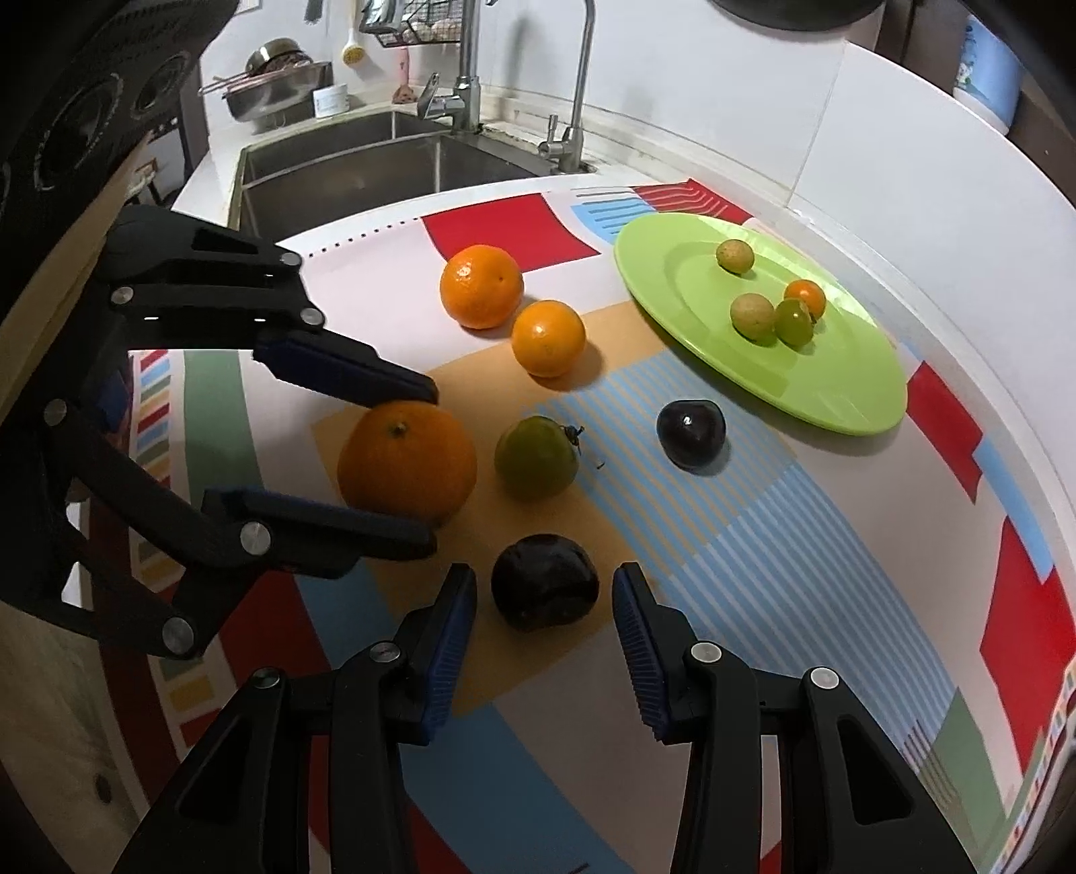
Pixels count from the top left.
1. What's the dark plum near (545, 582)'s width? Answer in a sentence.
I'd estimate 3.0 centimetres.
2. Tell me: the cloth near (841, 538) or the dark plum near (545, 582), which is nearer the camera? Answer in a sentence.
It's the dark plum.
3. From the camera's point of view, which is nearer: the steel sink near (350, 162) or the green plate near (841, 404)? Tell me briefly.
The green plate, I think.
